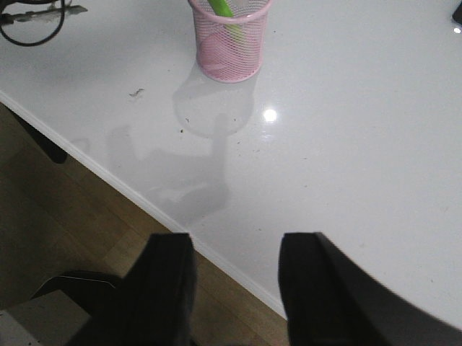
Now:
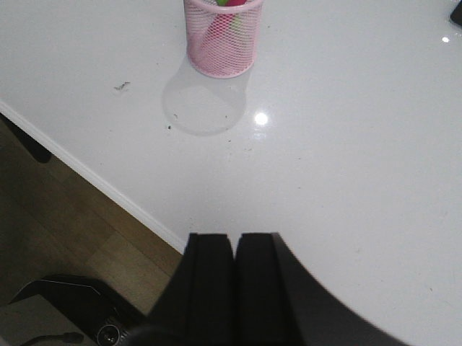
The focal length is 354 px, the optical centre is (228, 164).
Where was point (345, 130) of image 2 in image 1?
[349, 130]
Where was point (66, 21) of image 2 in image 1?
[83, 32]
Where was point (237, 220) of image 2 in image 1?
[247, 219]
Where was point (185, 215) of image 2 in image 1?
[197, 213]
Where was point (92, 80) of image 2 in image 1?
[109, 87]
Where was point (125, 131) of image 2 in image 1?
[141, 135]
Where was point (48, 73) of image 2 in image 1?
[67, 81]
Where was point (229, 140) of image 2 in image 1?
[238, 142]
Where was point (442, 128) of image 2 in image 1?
[443, 126]
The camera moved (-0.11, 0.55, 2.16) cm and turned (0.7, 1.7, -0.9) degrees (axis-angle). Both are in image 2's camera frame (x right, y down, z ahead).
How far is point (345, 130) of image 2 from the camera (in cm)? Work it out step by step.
In image 1: (349, 130)
Lens distortion: small
Corrected for the turn = (349, 130) rotated by (-0.7, -1.7, 0.9) degrees = (338, 136)
Disparity in x = 338 - 345 = -7 px, too small to triangulate
Depth: about 38.3 cm
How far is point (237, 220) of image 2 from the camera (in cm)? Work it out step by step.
In image 1: (247, 219)
Lens distortion: small
Corrected for the turn = (247, 219) rotated by (-0.7, -1.7, 0.9) degrees = (236, 224)
Disparity in y = 224 - 220 = 4 px, too small to triangulate
Depth: about 33.6 cm
